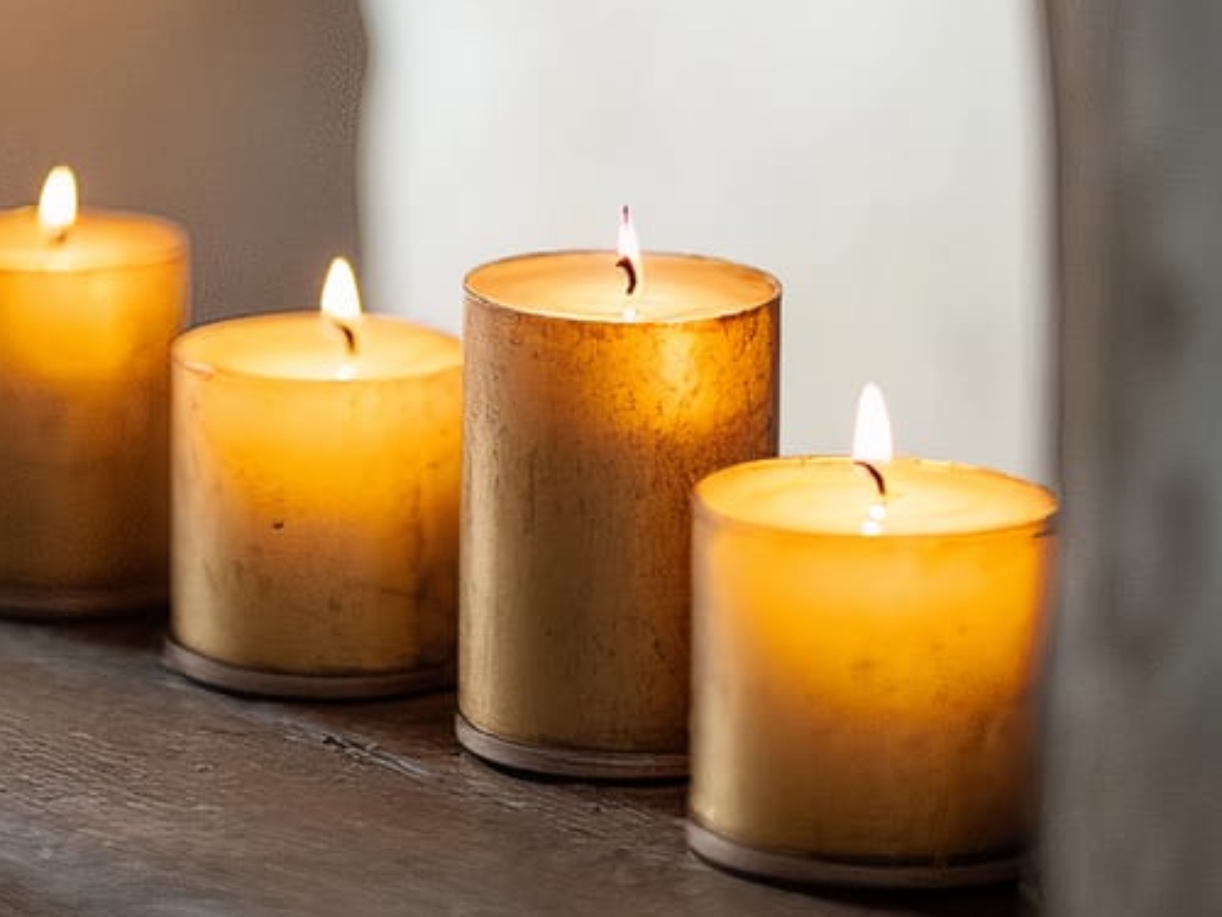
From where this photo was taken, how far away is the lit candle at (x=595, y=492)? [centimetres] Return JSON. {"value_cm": 90.9}
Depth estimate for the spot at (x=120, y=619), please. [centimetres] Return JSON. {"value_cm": 99.0}
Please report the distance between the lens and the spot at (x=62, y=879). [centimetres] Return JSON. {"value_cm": 87.1}
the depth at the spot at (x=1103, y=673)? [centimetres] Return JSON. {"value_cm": 77.9}
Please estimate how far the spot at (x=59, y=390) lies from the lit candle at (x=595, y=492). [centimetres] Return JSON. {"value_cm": 11.5}
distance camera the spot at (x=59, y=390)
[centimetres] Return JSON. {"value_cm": 98.5}
